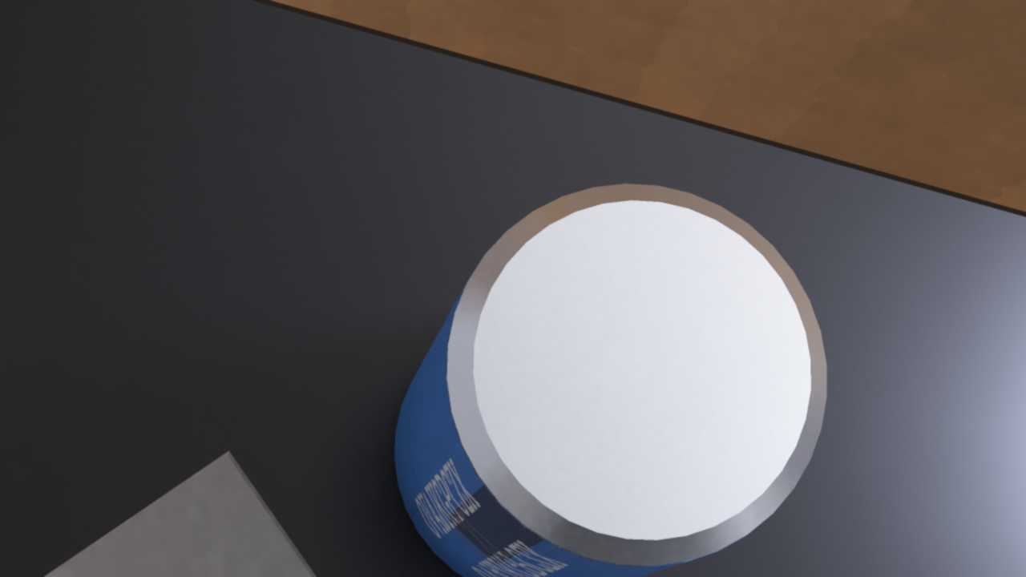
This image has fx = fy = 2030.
<question>camera to the spot at (813, 46) distance pls</question>
<answer>1074mm</answer>
<question>Distance of the spot at (804, 295) relative to the can at (612, 392)?</question>
<answer>39mm</answer>
<question>Which is farther out, the spot at (804, 295) or the spot at (363, 122)?</question>
<answer>the spot at (363, 122)</answer>
<question>Pick the farther one: the spot at (165, 530) or the spot at (691, 477).</question>
<answer>the spot at (165, 530)</answer>
<question>If I'm looking through this camera, how far away is the can at (612, 392)?</question>
<answer>340mm</answer>
<question>The spot at (555, 284) is less than 540mm from camera, true?</question>
<answer>yes</answer>
